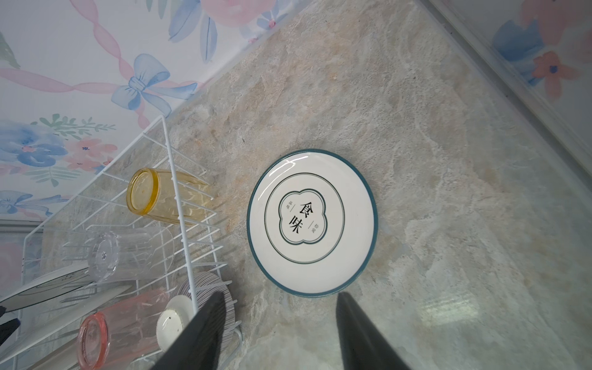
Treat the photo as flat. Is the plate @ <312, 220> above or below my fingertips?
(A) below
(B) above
(B) above
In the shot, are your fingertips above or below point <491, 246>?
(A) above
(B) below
(B) below
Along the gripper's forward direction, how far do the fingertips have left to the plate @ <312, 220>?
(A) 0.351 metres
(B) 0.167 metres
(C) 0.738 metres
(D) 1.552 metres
(B) 0.167 metres
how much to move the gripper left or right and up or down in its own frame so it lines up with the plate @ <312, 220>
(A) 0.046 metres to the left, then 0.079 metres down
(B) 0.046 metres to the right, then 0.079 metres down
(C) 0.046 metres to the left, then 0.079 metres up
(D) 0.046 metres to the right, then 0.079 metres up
(B) 0.046 metres to the right, then 0.079 metres down
